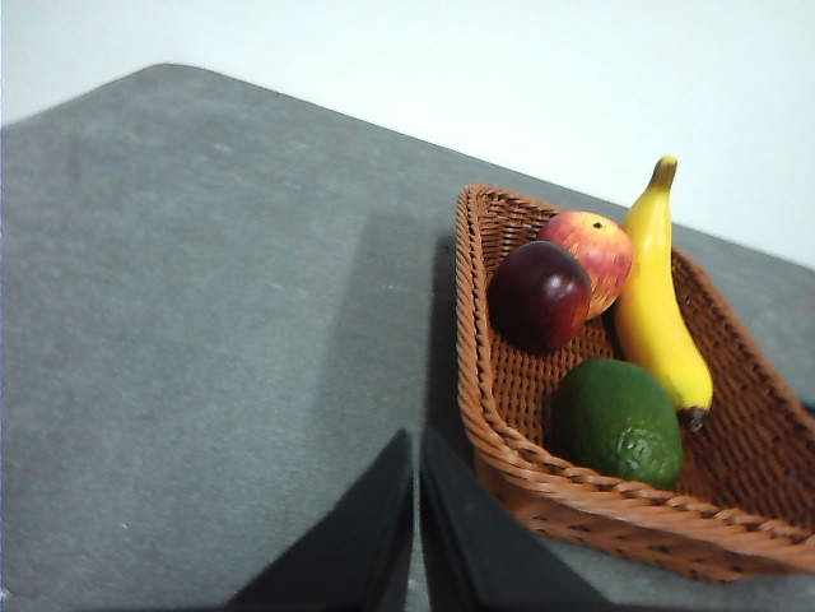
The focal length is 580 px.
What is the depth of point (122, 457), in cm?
23.1
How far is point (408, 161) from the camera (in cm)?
62.8
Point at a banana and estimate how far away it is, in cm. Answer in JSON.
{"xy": [652, 332], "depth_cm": 36.9}
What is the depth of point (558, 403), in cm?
29.3
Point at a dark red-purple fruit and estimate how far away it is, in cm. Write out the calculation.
Location: (539, 293)
Edge pixels: (506, 336), (574, 256)
Size in pixels = √((574 - 506)² + (336 - 256)²) = 105 px
True size ≈ 6.4 cm
Distance = focal length · true size / size in pixels = 580 · 6.4 / 105 = 35.4 cm
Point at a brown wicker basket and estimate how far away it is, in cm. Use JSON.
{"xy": [736, 519], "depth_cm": 22.3}
